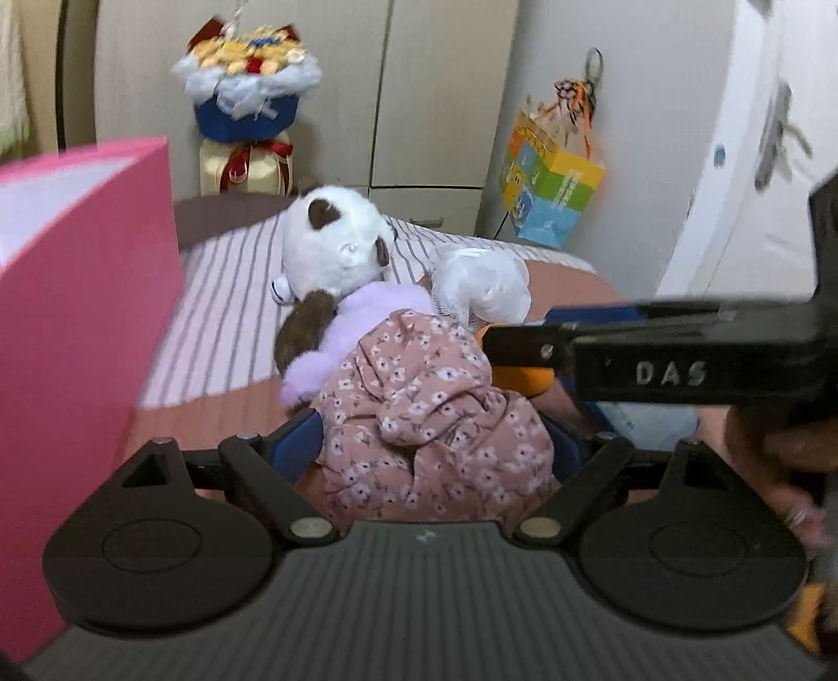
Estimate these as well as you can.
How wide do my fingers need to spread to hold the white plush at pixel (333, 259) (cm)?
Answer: I'd say 7.1 centimetres.
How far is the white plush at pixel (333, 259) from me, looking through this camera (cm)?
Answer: It's about 22.0 centimetres away.
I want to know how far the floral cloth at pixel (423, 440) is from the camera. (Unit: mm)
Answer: It's 121 millimetres away.
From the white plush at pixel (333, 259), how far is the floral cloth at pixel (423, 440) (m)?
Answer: About 0.134 metres, straight-line.
